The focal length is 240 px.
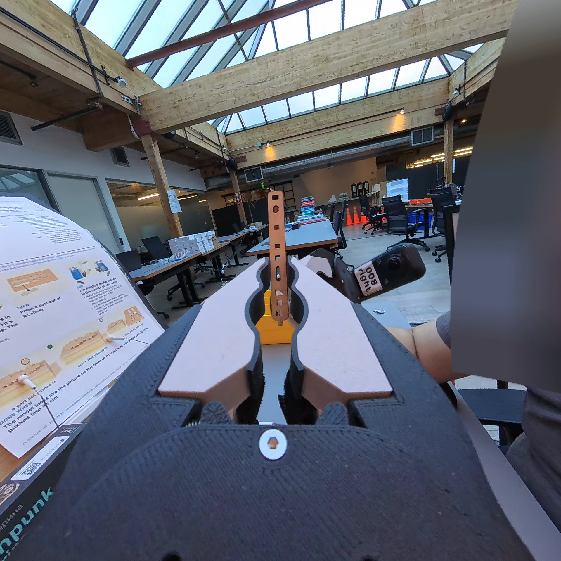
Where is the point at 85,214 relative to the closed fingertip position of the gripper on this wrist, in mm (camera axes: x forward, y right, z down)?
(4235, -3630, -1225)

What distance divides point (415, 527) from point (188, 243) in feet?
11.95

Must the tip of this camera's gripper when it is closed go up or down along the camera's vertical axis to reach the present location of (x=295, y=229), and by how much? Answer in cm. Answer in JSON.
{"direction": "up", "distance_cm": 71.1}

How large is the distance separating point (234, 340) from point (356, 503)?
5.1cm

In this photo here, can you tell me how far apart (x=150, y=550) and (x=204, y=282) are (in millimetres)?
4715

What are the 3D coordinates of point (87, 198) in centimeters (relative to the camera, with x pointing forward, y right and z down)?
(446.8, -366.9, -155.0)

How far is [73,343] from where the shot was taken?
38.7 centimetres

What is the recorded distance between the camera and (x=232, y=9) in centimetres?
456.9

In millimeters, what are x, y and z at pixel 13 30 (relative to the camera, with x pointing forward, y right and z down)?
(2469, -2806, -2625)

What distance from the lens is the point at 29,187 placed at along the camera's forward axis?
3.62 meters

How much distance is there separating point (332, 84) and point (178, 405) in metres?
4.97

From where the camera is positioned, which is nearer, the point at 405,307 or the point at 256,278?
the point at 256,278

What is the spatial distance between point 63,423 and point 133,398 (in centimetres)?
41.0

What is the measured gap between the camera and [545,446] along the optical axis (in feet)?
0.96

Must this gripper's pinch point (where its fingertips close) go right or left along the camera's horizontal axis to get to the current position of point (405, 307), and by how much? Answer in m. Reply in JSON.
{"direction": "right", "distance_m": 1.240}

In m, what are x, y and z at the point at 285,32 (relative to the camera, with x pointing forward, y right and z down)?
(4.957, 0.108, -5.228)

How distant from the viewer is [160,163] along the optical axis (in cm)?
447.0

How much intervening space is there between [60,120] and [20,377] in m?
5.13

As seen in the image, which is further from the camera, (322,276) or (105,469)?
(322,276)

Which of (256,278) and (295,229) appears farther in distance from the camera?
(295,229)

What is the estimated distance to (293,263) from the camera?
0.12 meters

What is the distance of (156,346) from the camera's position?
0.08 m

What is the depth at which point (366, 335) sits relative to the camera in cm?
8.1

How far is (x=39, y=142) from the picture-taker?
374.2 cm

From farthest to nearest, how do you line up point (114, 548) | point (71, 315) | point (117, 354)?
point (117, 354) > point (71, 315) > point (114, 548)

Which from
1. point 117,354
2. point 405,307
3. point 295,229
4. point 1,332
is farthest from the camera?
point 295,229

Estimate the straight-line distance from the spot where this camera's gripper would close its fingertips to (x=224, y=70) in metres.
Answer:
5.11
